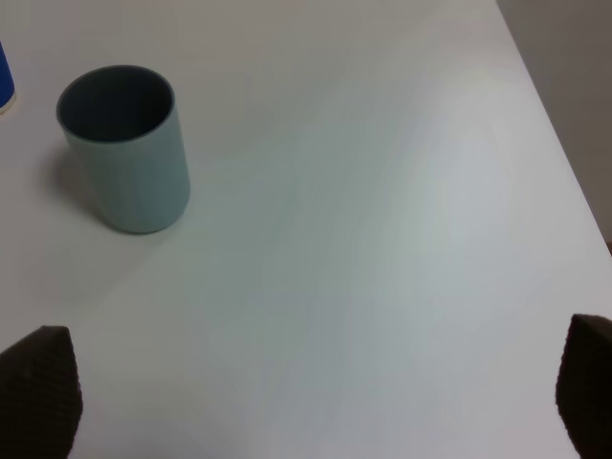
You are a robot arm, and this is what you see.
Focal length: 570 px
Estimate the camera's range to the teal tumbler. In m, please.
0.31

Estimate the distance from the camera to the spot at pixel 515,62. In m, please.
0.53

